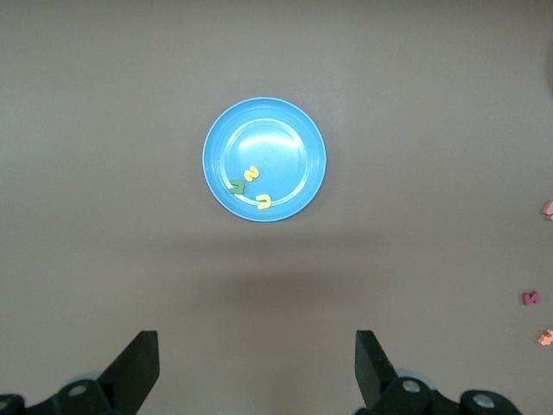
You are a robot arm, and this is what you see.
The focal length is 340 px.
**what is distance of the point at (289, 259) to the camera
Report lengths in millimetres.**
580 millimetres, roughly.

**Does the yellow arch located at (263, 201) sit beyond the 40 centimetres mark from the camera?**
yes

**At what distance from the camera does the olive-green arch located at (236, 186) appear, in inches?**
The depth is 22 inches.

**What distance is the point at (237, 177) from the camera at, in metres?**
Around 0.56 metres.

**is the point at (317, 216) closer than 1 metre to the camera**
yes

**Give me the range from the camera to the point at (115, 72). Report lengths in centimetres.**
Approximately 54 centimetres.

